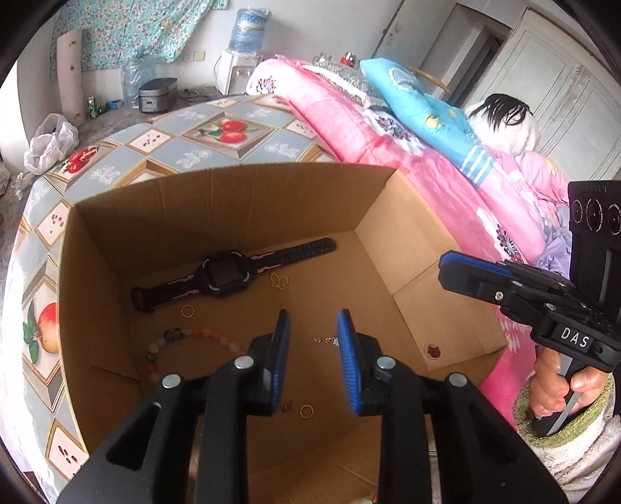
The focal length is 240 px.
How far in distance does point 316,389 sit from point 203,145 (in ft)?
1.230

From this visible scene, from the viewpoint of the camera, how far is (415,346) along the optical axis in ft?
0.830

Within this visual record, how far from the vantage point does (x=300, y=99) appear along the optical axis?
527 millimetres

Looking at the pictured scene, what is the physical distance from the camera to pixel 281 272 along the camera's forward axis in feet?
0.811

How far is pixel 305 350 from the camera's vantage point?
213 millimetres

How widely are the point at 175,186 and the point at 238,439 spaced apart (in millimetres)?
156

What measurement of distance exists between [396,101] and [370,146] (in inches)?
11.81

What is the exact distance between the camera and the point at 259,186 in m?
0.181

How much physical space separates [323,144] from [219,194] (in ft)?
1.027

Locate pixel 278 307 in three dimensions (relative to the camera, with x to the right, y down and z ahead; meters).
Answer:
(-0.032, 0.045, 0.227)

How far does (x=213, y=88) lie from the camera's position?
141.5 centimetres

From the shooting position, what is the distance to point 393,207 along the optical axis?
245mm

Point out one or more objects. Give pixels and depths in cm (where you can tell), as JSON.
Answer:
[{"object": "black watch", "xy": [225, 275], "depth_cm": 21.2}, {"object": "open cardboard box", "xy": [422, 217], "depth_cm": 21.4}, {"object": "small gold butterfly charm", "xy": [280, 281], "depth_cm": 24.2}, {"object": "pink bed", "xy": [426, 162], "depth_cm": 46.7}, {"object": "little gold ring", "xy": [187, 311]}, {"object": "thin gold chain", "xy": [325, 340]}]

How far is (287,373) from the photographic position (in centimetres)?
19.6

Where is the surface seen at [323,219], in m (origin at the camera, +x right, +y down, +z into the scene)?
(0.014, -0.046, 0.260)

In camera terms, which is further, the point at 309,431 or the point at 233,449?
the point at 309,431

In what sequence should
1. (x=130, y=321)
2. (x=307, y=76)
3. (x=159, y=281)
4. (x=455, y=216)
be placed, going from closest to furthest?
(x=130, y=321) < (x=159, y=281) < (x=455, y=216) < (x=307, y=76)

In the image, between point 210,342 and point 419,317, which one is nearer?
point 210,342
